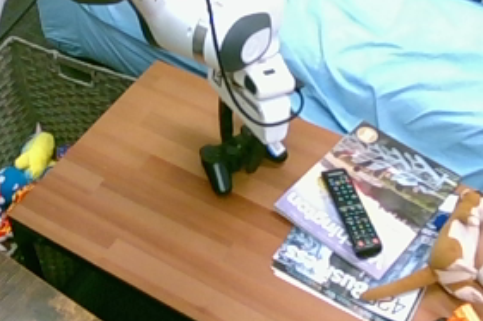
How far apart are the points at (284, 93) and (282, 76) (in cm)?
2.8
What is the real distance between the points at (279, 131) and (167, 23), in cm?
24.7
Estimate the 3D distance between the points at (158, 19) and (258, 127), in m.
0.246
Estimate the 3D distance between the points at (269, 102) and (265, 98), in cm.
0.7
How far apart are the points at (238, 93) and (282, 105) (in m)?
0.100
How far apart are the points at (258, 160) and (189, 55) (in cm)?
26.4
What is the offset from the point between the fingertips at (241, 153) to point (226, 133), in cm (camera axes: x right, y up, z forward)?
-2.6, 3.6, 1.4
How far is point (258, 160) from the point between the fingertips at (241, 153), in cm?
5.5
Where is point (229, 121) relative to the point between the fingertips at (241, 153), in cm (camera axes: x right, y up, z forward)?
-2.1, 5.7, -0.1
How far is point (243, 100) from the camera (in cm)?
112.9
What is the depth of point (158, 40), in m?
1.009
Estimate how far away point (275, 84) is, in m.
1.048
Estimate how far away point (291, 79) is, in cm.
106.1
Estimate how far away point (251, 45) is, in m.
0.961
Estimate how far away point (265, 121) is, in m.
1.068
